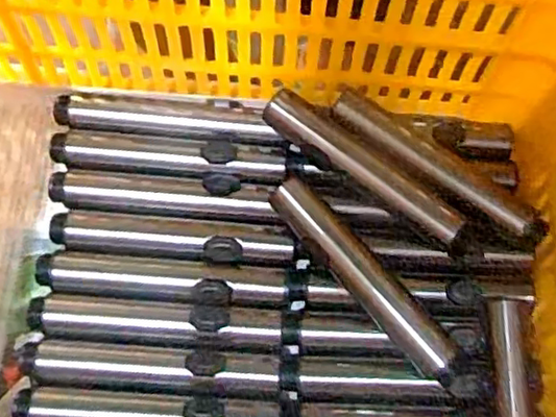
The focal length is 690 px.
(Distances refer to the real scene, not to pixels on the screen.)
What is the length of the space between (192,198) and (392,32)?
159 mm

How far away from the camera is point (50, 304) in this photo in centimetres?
41.7

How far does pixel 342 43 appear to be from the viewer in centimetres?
40.9

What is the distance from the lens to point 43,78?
0.465 m

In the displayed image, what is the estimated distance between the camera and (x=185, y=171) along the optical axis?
1.457 feet

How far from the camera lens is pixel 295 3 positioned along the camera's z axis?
0.380 metres

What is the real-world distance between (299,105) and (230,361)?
16.1 centimetres

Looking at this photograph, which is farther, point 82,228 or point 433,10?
point 82,228

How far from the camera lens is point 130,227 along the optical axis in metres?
0.433

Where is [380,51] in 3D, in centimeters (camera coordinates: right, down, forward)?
(6.2, -9.5, 41.3)

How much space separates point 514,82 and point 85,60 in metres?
0.270

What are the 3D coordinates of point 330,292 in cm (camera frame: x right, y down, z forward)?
(3.1, 5.0, 41.2)

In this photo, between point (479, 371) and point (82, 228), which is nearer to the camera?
point (479, 371)

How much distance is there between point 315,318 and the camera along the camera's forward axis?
41.0 centimetres

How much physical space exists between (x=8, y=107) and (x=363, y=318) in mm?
278

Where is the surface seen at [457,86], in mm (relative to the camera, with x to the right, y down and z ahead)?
(115, -79, 437)

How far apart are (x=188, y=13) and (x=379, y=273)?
0.603 ft

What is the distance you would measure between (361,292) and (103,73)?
22.0cm

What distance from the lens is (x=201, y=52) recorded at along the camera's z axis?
0.427 meters

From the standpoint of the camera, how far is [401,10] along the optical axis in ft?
1.239
